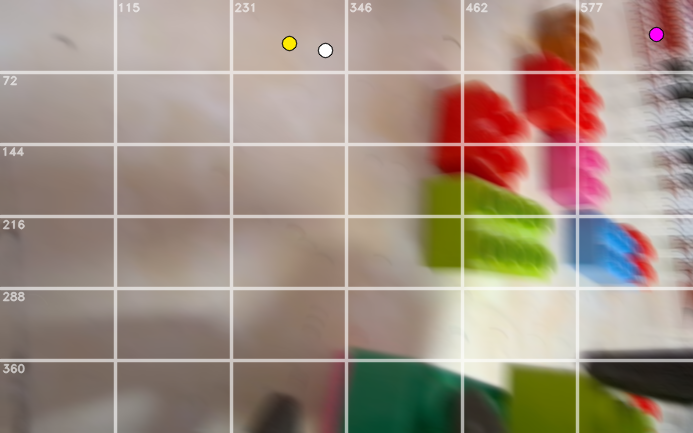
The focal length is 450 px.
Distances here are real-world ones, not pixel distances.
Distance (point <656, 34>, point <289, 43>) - 0.613 meters.
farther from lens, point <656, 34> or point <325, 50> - Point <656, 34>.
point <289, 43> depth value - 0.129 meters.
